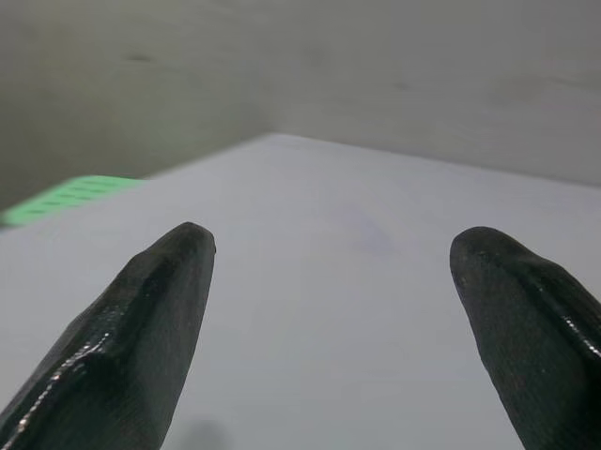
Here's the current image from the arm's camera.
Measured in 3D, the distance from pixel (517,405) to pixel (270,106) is 79.4 centimetres.
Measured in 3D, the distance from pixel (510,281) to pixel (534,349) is 1.3 centimetres.
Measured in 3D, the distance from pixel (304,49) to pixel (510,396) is 80.7 centimetres.
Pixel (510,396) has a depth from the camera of 7.6 centimetres.
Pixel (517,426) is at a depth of 7.4 centimetres.
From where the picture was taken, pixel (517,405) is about 7.3 centimetres away.
